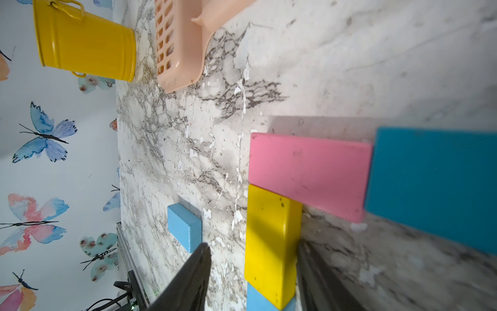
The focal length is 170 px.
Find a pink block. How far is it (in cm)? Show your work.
Location: (314, 171)
Edges: (249, 168), (367, 183)
Size in the image = √((367 − 249)² + (183 − 168)²) = 119 px
Actual size ≈ 5.9 cm
Depth = focal length × actual size ÷ size in the image = 170 × 5.9 ÷ 119 = 8.4 cm
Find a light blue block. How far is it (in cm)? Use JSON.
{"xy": [183, 223], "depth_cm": 17.8}
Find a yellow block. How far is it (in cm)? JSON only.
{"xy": [273, 212], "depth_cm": 9.4}
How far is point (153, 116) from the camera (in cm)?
26.7
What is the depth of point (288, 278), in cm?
9.7
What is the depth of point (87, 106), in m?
0.493
